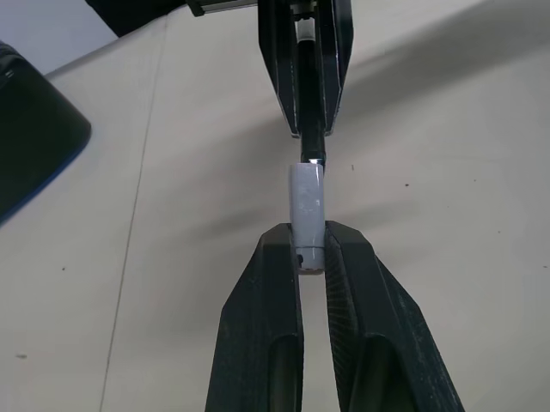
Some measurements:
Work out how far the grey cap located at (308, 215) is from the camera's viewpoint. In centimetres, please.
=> 9.4cm
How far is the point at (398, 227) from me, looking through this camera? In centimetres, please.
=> 19.1cm
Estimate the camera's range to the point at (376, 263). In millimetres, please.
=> 73mm
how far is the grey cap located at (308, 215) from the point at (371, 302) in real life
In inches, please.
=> 1.4in
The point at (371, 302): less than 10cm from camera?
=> yes
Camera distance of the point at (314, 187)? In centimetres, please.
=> 9.6cm
